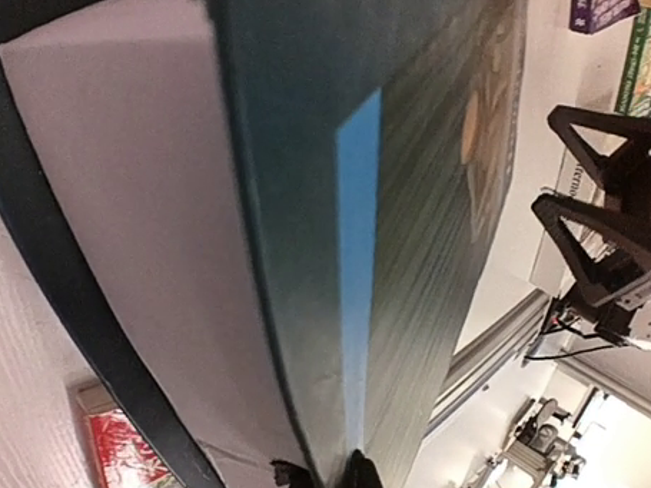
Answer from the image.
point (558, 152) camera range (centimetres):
47
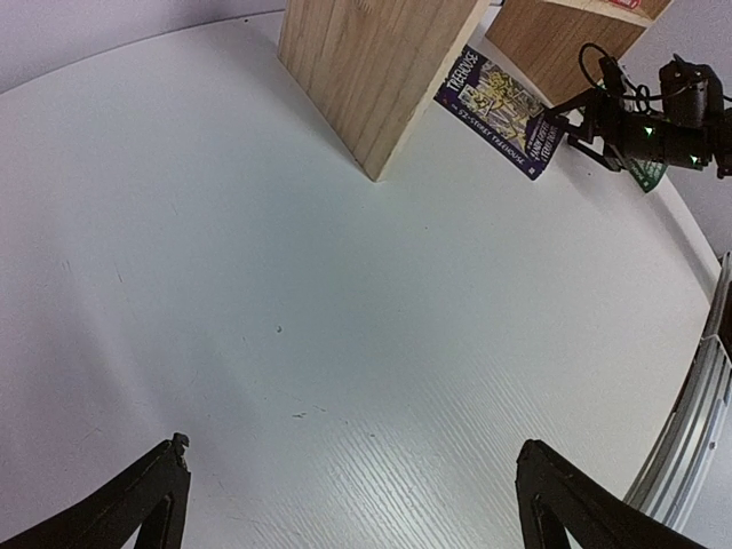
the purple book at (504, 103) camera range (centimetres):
44
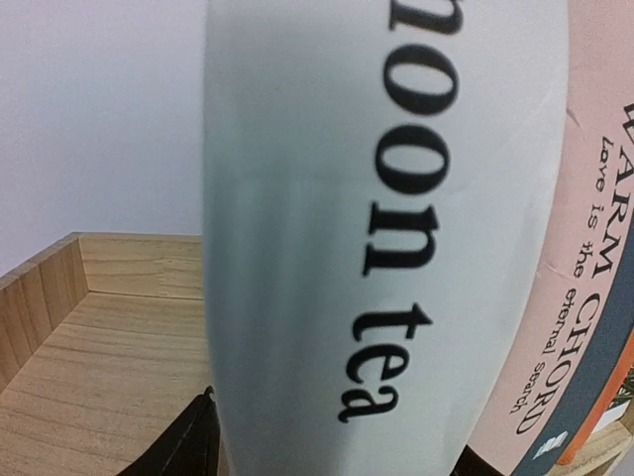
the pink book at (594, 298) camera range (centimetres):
6
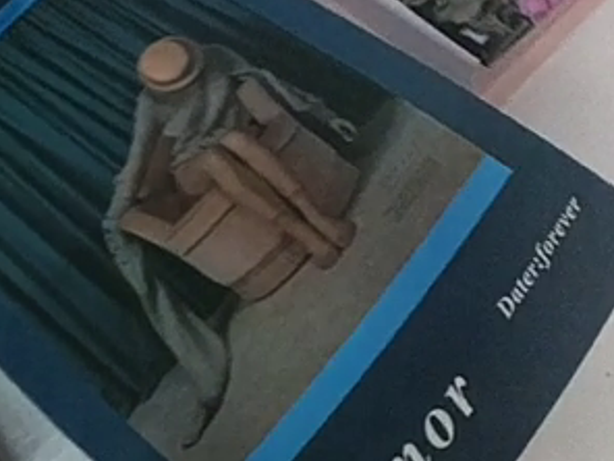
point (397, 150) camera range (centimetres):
23
